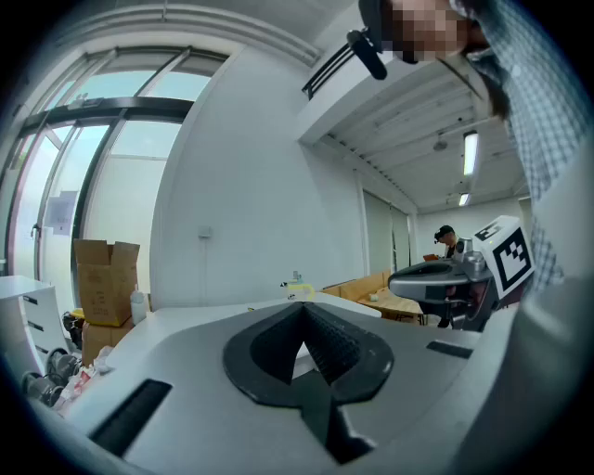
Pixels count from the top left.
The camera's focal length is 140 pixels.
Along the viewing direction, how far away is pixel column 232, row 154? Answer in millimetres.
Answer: 1019 millimetres
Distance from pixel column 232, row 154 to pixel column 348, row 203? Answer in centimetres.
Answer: 150.9 centimetres
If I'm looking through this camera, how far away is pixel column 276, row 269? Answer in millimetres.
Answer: 1145 millimetres
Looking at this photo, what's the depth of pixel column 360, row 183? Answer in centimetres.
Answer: 205.2 centimetres
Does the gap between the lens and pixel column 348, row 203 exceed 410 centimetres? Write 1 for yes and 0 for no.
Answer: 0
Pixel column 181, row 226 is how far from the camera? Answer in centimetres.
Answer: 78.0 centimetres
